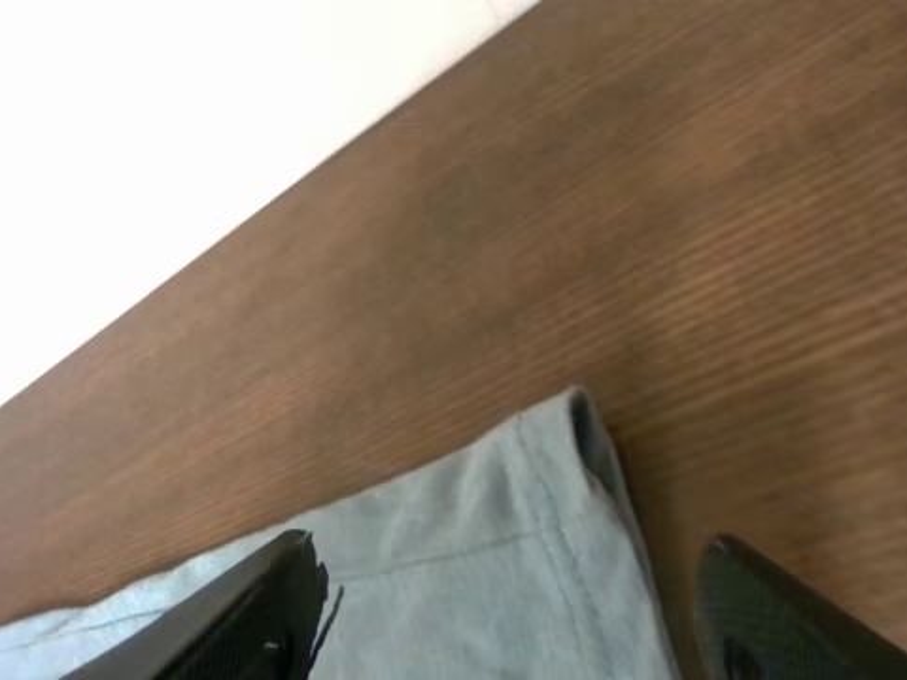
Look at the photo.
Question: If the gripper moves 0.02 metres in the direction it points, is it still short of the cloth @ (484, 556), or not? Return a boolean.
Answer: true

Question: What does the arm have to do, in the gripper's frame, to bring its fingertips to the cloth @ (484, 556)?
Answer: left 0.006 metres; down 0.040 metres; forward 0.043 metres

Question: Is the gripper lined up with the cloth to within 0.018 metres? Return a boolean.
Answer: false

